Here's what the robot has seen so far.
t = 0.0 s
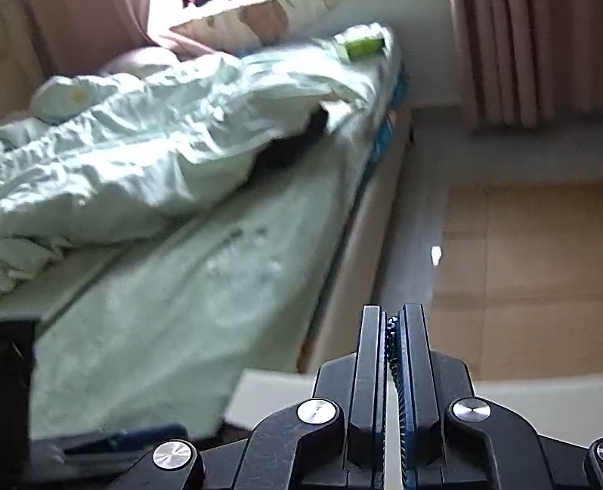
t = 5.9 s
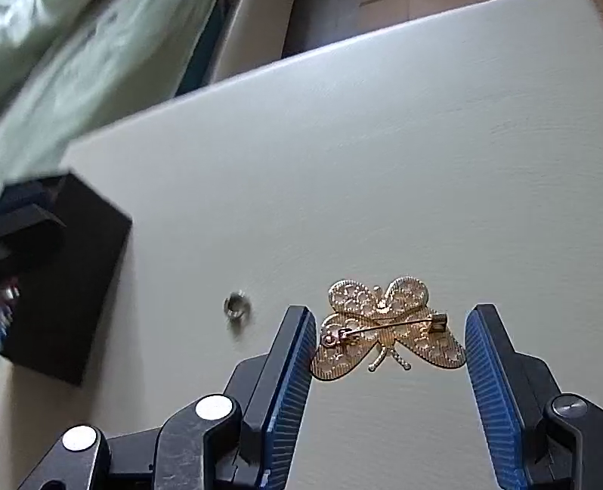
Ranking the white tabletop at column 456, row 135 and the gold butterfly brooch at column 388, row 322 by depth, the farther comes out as the white tabletop.
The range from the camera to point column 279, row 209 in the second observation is 0.2 m.
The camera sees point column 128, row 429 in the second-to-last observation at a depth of 0.5 m.
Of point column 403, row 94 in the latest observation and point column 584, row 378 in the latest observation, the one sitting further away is point column 403, row 94 in the latest observation.
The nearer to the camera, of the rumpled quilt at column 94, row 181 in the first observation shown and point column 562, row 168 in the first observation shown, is the rumpled quilt at column 94, row 181 in the first observation shown.
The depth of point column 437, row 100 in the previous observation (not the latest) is 1.7 m.
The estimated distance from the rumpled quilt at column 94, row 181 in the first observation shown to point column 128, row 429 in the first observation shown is 0.5 m.
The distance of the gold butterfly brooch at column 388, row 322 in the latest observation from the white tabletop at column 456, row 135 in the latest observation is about 0.1 m.
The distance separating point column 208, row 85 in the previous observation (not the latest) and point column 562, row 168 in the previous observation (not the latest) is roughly 1.1 m.
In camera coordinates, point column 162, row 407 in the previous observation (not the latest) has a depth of 0.5 m.
